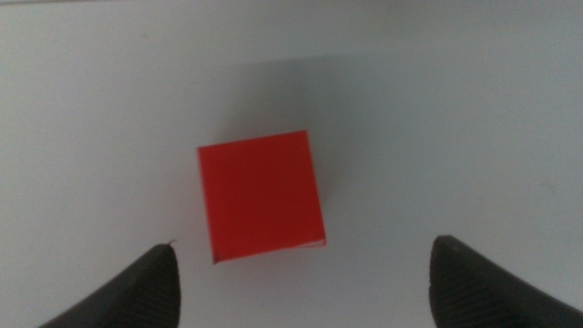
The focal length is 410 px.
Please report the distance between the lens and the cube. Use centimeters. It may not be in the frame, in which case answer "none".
17.9
